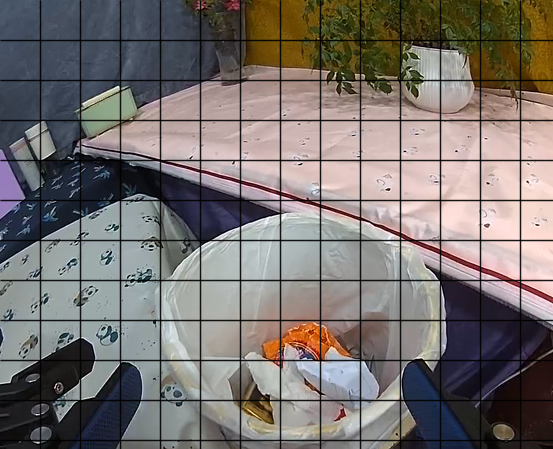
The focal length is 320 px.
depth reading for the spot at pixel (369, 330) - 15.0in
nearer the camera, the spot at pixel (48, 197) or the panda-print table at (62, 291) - The panda-print table at (62, 291)
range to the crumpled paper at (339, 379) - 11.7in
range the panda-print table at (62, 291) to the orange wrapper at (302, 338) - 13.1in
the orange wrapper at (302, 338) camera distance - 15.9in
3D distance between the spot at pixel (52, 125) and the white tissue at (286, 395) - 44.1in
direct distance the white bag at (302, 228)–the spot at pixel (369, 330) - 6.1in
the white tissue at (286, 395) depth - 12.6in
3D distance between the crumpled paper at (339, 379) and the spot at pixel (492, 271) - 7.3in
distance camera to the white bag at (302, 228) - 14.7in
